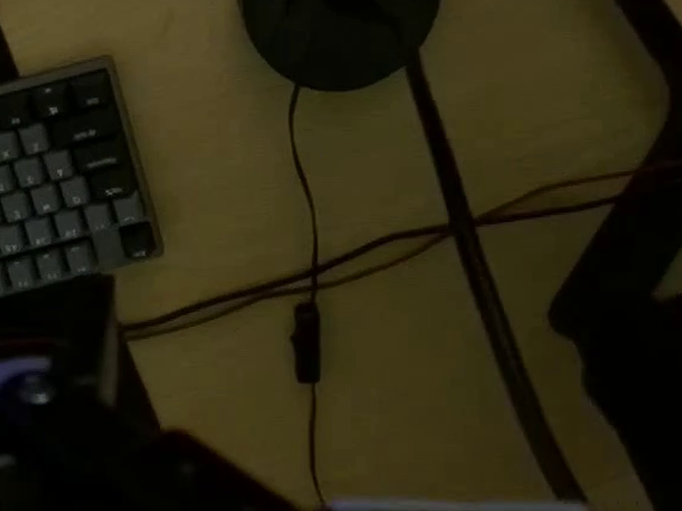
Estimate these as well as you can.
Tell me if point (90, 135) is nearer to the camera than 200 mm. No
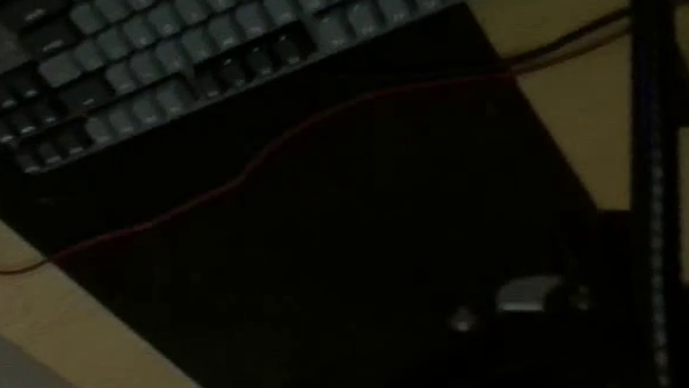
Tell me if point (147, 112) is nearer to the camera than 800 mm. Yes
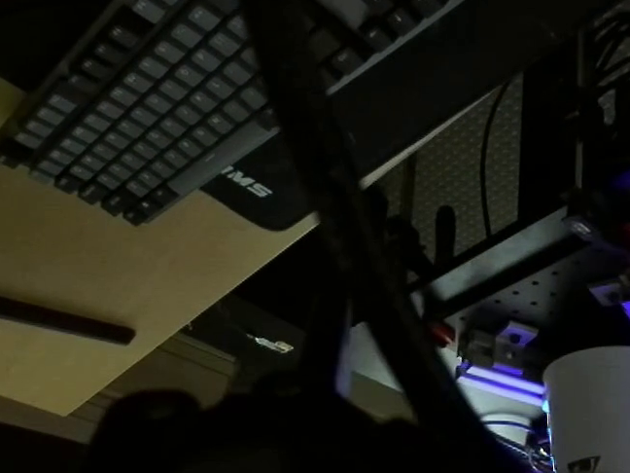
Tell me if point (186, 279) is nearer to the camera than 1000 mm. Yes
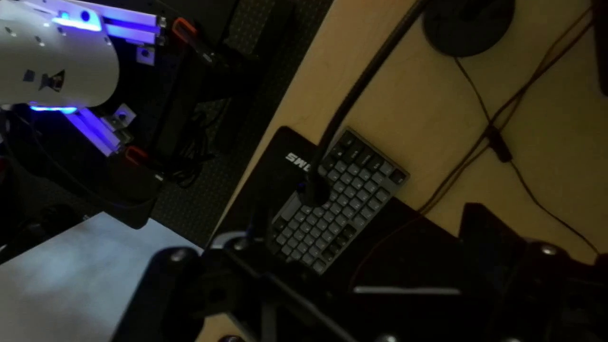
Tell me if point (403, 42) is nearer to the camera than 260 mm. No
